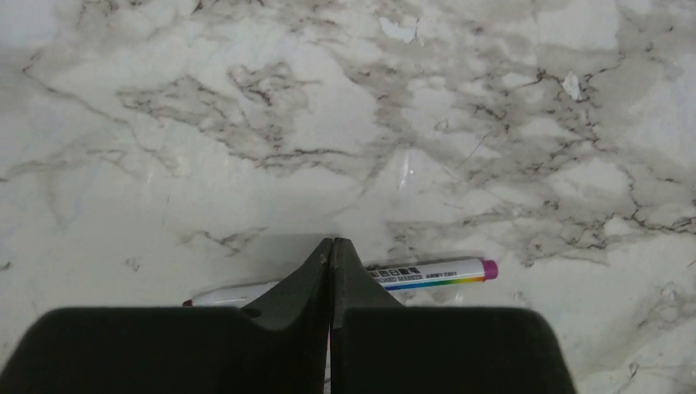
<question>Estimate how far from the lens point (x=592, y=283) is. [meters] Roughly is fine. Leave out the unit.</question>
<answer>0.18</answer>
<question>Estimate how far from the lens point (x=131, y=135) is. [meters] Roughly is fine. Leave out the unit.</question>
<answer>0.14</answer>
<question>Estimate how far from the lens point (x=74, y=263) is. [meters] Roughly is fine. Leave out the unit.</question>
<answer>0.14</answer>
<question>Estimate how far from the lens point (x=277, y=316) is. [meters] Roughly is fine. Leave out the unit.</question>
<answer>0.07</answer>
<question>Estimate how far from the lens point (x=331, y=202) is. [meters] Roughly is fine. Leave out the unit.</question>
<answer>0.15</answer>
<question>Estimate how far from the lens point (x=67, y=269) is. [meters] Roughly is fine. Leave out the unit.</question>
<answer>0.14</answer>
